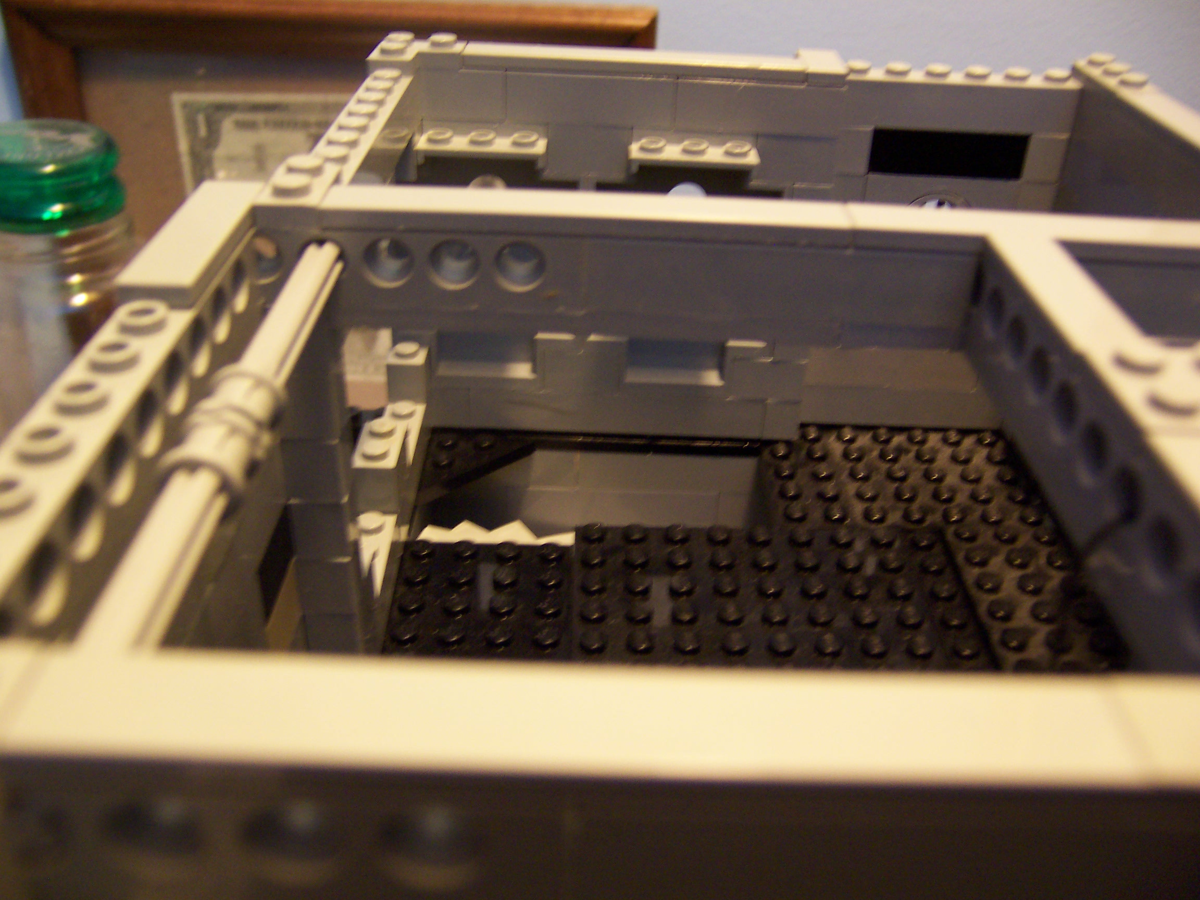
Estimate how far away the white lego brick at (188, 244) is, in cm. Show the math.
Edge pixels: (253, 181), (147, 297)
Real size: about 1.8 cm
Apparent size = sqrt((253 - 147)^2 + (297 - 181)^2) = 157 px
Focal length: about 1140 px
Depth = focal length * real size / apparent size = 1140 * 1.8 / 157 = 13.1 cm
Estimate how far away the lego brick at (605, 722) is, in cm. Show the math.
Edge pixels: (21, 707), (1199, 736)
Real size: about 6.7 cm
Apparent size = sqrt((1199 - 21)^2 + (736 - 707)^2) = 1178 px
Depth = focal length * real size / apparent size = 1140 * 6.7 / 1178 = 6.5 cm
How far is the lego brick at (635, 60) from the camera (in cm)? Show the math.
Edge pixels: (463, 55), (806, 68)
Real size: about 6.6 cm
Apparent size = sqrt((806 - 463)^2 + (68 - 55)^2) = 343 px
Depth = focal length * real size / apparent size = 1140 * 6.6 / 343 = 21.9 cm
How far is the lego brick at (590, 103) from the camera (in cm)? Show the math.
Edge pixels: (506, 97), (675, 102)
Real size: about 3.2 cm
Apparent size = sqrt((675 - 506)^2 + (102 - 97)^2) = 169 px
Depth = focal length * real size / apparent size = 1140 * 3.2 / 169 = 21.6 cm
